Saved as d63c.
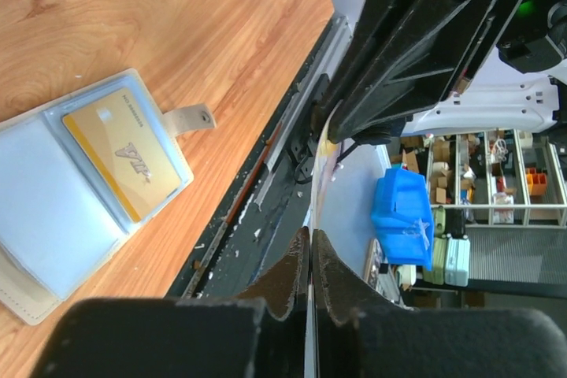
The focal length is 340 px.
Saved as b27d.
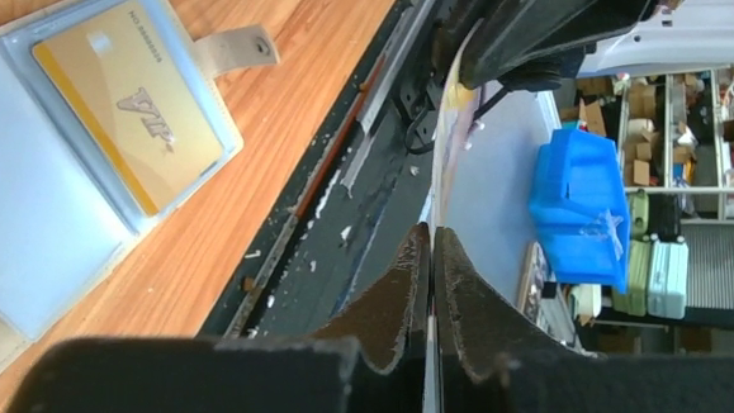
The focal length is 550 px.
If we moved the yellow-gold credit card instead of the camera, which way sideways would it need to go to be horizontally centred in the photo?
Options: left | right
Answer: right
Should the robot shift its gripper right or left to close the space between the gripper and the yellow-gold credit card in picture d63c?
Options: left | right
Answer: left
